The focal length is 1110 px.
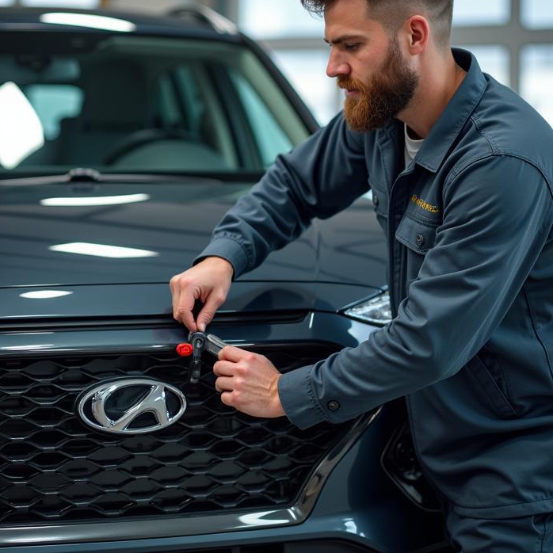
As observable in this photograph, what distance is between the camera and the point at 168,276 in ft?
6.56

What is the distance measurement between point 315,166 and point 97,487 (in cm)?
82

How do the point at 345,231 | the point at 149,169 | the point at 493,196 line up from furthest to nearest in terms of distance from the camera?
1. the point at 149,169
2. the point at 345,231
3. the point at 493,196

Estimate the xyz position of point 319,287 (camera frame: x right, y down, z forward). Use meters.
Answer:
(0.08, 0.02, 2.04)

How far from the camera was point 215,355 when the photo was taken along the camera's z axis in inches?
74.1

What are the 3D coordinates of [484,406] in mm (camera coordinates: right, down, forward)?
(357, 222, 1925)

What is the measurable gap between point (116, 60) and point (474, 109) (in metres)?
1.59

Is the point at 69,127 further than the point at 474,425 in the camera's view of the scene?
Yes

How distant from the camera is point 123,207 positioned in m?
2.33

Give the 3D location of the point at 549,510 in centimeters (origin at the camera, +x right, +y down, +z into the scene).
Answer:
(46, 39, 188)

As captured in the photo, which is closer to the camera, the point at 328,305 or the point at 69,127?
the point at 328,305

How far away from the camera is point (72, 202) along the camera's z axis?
2.36 metres

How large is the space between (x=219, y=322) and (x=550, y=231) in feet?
1.92

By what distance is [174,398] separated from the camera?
1.88 meters

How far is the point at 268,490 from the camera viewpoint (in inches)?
77.2

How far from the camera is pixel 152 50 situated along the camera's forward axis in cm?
326

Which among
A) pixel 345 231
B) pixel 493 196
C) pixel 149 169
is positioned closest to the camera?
pixel 493 196

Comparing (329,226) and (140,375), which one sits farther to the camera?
(329,226)

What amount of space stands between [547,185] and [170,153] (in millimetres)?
1504

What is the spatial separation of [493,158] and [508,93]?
0.21 m

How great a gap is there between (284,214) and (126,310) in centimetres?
50

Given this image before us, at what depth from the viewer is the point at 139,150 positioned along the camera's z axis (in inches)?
121

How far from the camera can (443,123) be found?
6.23ft
